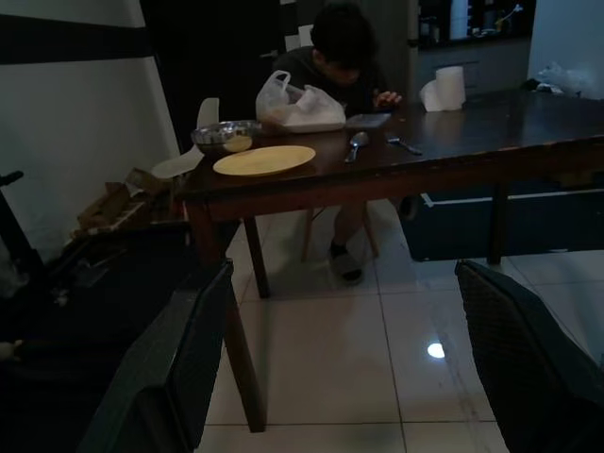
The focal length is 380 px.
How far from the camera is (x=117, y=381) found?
0.216 ft

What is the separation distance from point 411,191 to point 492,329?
24.74 inches

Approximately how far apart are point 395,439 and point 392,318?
415mm

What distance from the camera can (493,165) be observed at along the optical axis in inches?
26.76

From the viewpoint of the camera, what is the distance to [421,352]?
3.721 feet

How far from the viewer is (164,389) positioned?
0.210 ft

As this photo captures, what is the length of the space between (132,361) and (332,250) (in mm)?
1503

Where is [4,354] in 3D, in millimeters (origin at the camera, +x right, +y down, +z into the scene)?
(-880, 385, 1116)

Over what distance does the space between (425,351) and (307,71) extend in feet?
3.116

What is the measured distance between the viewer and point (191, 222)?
0.725 metres

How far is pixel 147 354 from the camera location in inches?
2.74

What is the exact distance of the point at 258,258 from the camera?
4.627ft

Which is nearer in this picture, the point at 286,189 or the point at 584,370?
the point at 584,370

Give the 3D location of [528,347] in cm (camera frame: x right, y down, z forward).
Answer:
(4.5, 2.5, 7.6)

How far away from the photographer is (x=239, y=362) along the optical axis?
2.853 ft

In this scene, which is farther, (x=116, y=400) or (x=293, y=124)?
(x=293, y=124)

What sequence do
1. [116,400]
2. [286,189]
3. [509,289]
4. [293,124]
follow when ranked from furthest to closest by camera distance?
[293,124] > [286,189] > [509,289] > [116,400]
